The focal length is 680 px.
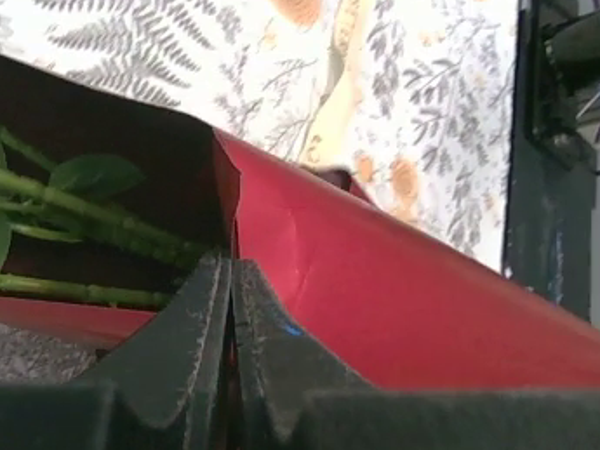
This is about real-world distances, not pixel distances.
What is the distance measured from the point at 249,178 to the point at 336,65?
0.290 m

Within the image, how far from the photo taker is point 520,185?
56.4 cm

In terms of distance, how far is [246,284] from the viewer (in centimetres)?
12.2

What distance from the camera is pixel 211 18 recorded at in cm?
36.8

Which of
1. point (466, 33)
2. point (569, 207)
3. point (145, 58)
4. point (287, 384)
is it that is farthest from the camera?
point (569, 207)

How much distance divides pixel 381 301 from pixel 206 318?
0.081 metres

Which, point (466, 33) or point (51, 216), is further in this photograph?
point (466, 33)

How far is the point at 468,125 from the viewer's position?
52.3 cm

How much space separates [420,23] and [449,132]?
8.4cm

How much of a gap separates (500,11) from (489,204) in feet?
0.598

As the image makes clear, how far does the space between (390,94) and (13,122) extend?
27.9 cm

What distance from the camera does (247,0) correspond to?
389 mm

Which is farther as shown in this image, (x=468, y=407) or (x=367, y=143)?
(x=367, y=143)

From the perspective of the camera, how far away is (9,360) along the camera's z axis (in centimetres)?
26.3

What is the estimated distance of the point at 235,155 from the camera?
0.530 ft

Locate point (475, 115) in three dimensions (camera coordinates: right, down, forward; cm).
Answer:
(13.4, -8.5, 53.3)

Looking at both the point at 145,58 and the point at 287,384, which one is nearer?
the point at 287,384

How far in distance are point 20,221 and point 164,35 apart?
5.57 inches

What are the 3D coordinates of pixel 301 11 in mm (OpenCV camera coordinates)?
(1, -133, 419)

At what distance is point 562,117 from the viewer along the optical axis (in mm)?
613

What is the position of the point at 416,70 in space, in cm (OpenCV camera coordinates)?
(8.2, -11.1, 49.1)

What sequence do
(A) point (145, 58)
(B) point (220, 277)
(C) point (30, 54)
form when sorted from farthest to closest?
(A) point (145, 58), (C) point (30, 54), (B) point (220, 277)

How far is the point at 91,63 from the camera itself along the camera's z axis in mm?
313
